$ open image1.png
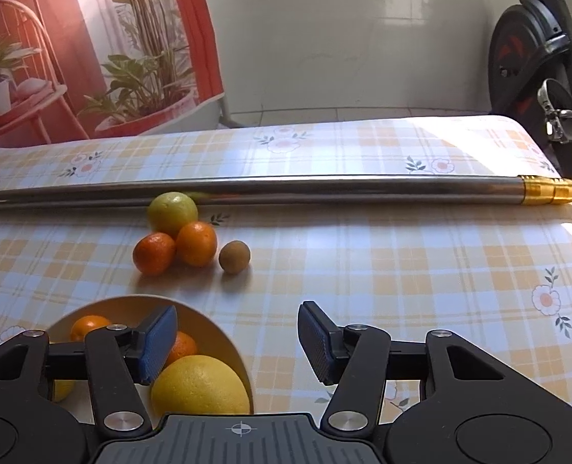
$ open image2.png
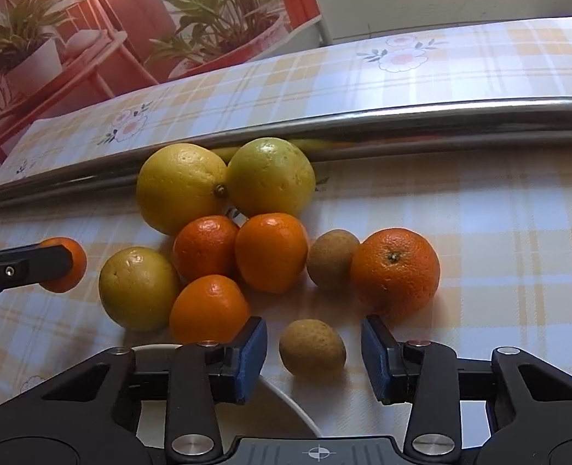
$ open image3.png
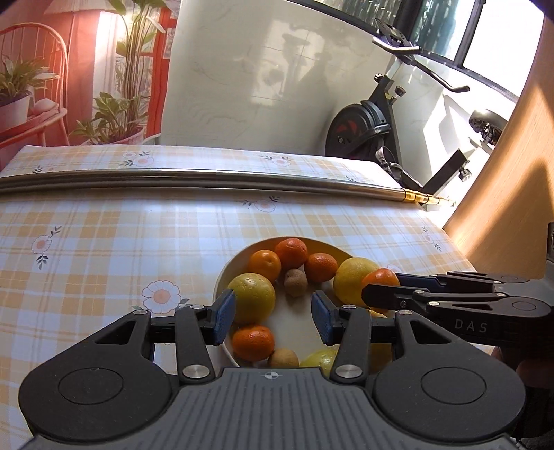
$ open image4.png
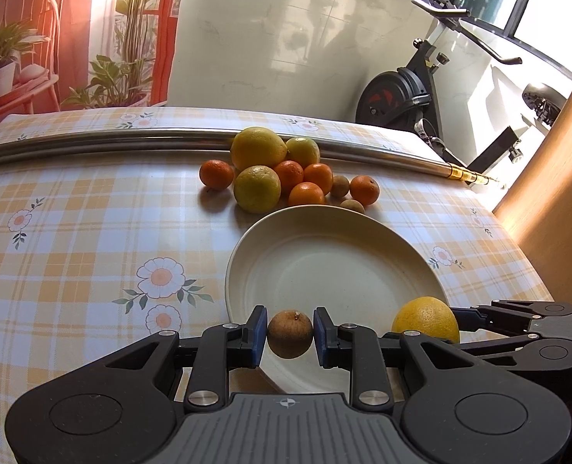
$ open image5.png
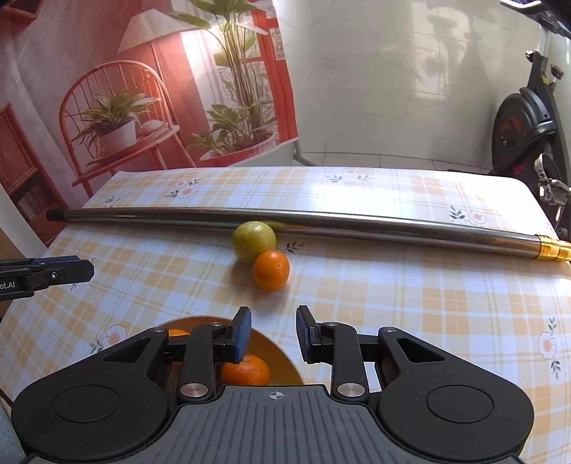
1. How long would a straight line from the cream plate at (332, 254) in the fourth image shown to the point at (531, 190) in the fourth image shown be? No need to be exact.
46 cm.
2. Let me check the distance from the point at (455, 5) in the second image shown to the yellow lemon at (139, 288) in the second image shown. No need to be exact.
128 cm.
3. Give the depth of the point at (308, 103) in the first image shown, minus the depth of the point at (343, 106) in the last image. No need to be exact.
30 cm.
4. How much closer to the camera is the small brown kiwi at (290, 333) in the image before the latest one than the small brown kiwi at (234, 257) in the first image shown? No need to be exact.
18 cm.
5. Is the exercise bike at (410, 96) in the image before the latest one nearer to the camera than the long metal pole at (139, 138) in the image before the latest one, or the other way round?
The long metal pole.
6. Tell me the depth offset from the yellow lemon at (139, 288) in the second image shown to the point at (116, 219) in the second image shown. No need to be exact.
10 cm.
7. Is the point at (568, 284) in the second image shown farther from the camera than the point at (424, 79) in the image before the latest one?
No.
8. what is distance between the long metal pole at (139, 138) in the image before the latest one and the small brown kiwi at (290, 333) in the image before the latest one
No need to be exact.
29 cm.
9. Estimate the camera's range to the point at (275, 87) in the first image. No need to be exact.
138 cm.
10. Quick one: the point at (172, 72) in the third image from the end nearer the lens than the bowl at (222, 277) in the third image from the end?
No.
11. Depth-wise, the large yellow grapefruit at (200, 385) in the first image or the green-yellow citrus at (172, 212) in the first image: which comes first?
The large yellow grapefruit.
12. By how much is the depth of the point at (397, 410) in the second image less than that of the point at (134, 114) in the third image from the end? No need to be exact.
72 cm.
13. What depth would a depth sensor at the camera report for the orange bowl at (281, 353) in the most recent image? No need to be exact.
19 cm.
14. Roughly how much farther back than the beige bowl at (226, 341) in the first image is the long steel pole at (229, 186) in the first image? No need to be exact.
12 cm.
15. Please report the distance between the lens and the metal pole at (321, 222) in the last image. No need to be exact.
28 cm.
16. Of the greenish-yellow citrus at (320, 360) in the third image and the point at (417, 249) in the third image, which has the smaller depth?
The greenish-yellow citrus at (320, 360) in the third image.
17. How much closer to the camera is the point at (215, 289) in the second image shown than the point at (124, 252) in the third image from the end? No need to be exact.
7 cm.
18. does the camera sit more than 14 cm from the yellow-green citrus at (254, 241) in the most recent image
Yes.
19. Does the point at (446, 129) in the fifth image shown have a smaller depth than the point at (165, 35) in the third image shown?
No.
